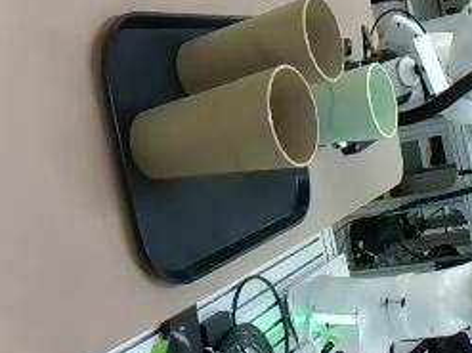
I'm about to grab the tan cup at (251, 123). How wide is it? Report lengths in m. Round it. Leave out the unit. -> 0.07
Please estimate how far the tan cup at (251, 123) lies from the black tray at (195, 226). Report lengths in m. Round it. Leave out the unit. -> 0.18
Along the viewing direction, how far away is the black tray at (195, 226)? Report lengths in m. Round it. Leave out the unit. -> 0.68
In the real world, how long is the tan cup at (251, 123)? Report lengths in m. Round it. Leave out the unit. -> 0.17
